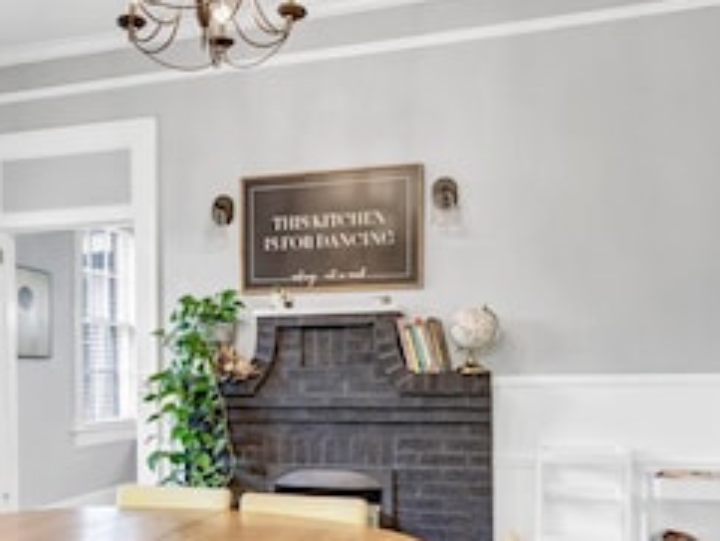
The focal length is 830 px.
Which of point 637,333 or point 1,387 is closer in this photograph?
point 637,333

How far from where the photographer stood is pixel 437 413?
4.01 m

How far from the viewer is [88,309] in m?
6.63

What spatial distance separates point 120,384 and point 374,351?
3.60 meters

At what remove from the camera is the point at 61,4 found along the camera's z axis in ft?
14.5

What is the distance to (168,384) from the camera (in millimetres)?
4172

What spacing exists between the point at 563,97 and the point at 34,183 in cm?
297

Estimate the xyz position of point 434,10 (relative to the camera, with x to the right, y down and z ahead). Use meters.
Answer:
(0.33, -1.25, 4.44)

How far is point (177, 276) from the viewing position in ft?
14.9

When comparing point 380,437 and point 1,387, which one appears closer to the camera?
point 380,437

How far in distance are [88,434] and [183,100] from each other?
300 centimetres

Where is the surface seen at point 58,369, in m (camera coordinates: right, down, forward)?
(-2.31, 0.75, 6.02)

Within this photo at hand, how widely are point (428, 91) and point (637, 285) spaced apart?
1391mm

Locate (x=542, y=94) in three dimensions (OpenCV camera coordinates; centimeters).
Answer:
(84, -81, 429)

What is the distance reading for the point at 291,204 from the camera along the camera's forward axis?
4450 mm

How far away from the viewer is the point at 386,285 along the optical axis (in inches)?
169

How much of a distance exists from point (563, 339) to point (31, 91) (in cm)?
333

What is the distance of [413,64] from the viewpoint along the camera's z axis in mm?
4429

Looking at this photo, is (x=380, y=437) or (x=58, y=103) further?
(x=58, y=103)

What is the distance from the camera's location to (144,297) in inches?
180

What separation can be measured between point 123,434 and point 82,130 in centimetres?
301
